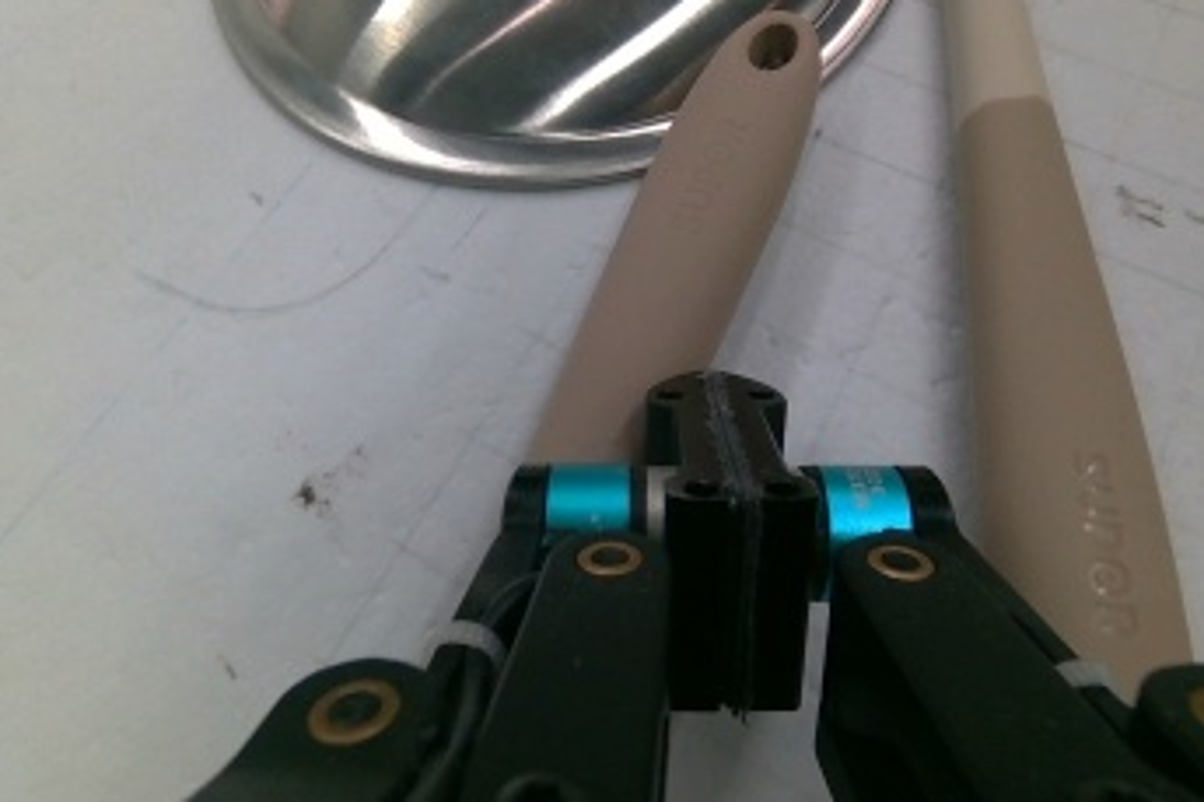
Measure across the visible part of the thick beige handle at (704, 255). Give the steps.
Physical size ≈ 1.8 cm
Opposite edges: (629, 222), (747, 275)
Size in pixels = √((747 − 629)² + (275 − 222)²) = 129 px
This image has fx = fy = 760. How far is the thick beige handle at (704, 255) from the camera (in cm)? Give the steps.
Depth = focal length × physical size / size in pixels = 760 × 1.8 / 129 = 10.6 cm
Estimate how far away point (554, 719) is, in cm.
4.9
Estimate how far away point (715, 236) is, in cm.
10.5
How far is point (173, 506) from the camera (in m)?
0.121
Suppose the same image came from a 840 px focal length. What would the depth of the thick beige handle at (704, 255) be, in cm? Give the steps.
Depth = focal length × physical size / size in pixels = 840 × 1.8 / 129 = 11.7 cm
